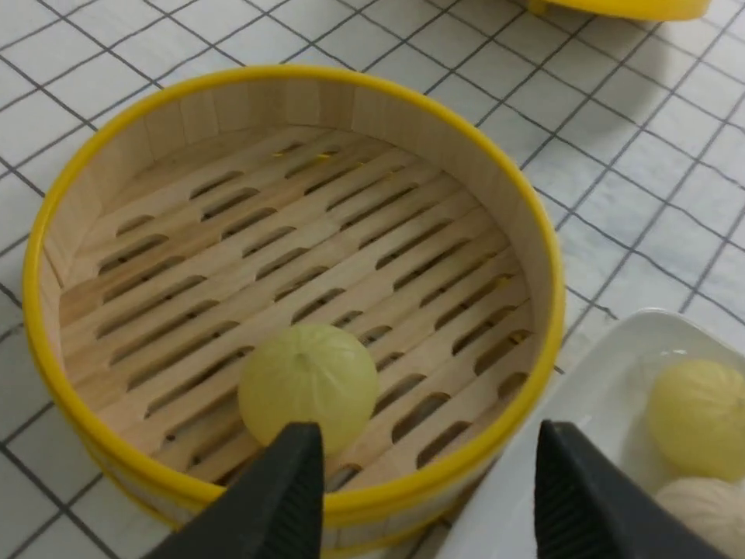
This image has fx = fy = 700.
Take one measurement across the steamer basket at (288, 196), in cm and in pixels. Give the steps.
Physical size ≈ 21.0 cm
Edge pixels: (27, 250), (554, 357)
Size in pixels = sqrt((554 - 27)^2 + (357 - 250)^2) = 538 px
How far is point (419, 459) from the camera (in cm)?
28.1
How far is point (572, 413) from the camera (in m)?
0.322
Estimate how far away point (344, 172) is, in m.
0.366
